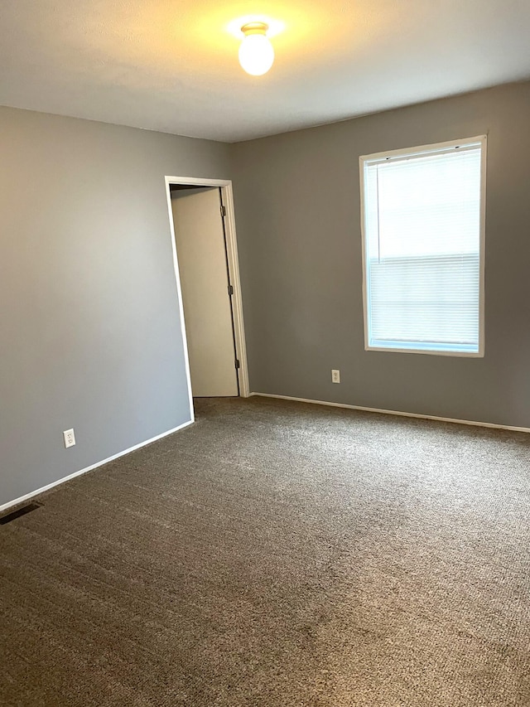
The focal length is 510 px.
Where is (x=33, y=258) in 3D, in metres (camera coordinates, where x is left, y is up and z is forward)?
(1.47, 0.60, 3.26)

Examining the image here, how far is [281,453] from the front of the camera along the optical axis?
3713mm

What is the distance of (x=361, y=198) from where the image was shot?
4.12 metres

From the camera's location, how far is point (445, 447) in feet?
11.8

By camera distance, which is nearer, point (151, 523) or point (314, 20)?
point (314, 20)

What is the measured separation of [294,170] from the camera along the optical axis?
174 inches

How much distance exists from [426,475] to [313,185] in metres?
2.53

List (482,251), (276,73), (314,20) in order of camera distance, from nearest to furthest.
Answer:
(314,20)
(276,73)
(482,251)

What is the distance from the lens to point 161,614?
215cm

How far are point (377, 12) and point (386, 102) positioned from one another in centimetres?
155

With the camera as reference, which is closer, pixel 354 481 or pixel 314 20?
pixel 314 20

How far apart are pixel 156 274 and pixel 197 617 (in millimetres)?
2690

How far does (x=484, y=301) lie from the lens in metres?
3.71

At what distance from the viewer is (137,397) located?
4.02m

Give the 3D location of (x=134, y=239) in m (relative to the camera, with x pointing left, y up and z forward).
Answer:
(1.00, 0.87, 3.92)

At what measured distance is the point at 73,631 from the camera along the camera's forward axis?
2.10 meters

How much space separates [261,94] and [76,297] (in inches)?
70.5

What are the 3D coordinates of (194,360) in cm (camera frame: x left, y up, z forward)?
(73, -7, 529)

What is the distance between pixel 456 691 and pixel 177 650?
100cm

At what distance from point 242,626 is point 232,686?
29 centimetres

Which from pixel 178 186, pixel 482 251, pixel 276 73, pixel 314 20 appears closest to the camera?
pixel 314 20

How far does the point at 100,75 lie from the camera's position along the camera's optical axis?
2643 mm

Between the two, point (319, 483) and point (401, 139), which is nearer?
point (319, 483)
